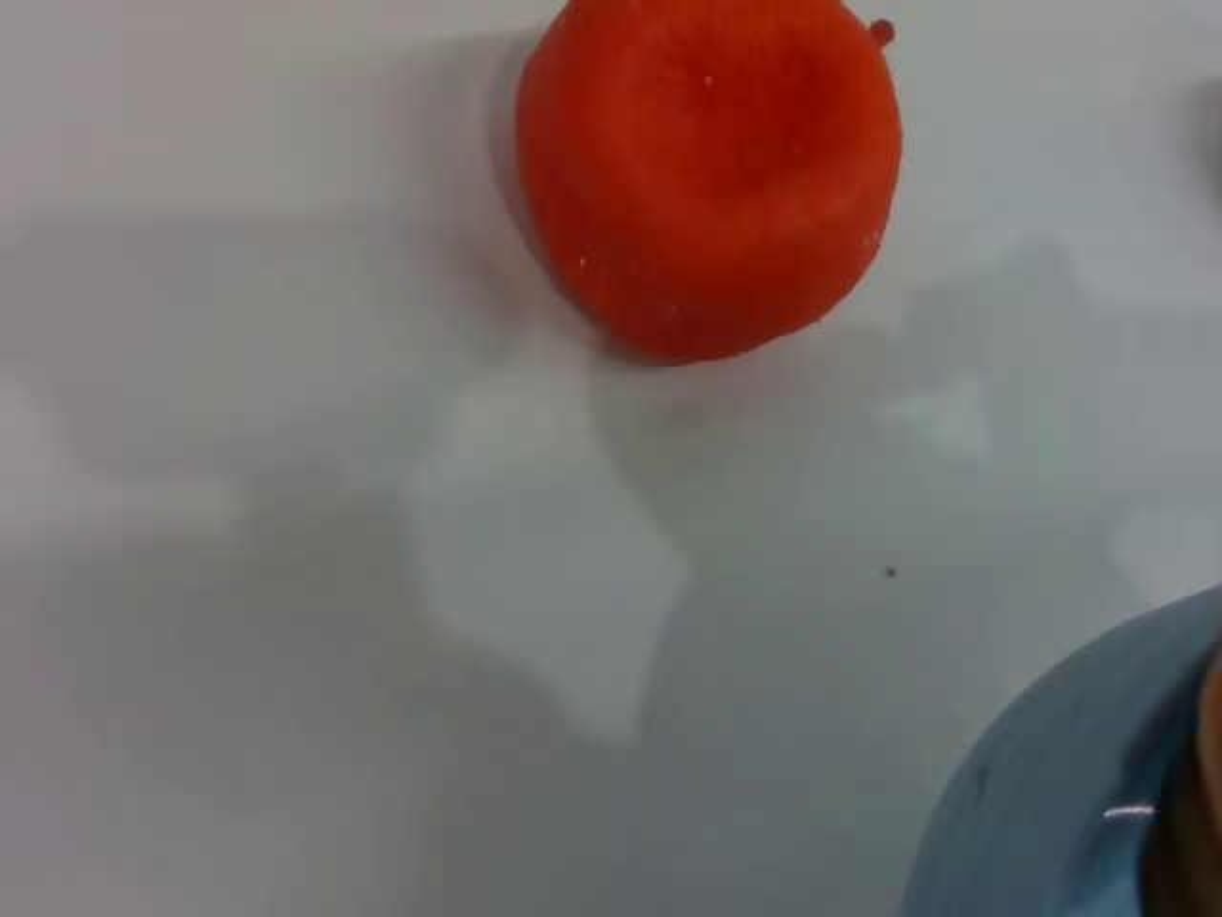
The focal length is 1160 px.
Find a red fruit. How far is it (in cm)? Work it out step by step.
Position in the image: (711, 142)
Opposite edges: (522, 180), (896, 180)
Size in pixels = 896 - 522 = 374 px
Physical size: about 7.7 cm
Depth = focal length * physical size / size in pixels = 1160 * 7.7 / 374 = 23.9 cm
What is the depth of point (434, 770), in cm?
22.5
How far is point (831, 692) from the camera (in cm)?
25.6
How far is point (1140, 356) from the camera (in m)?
0.313
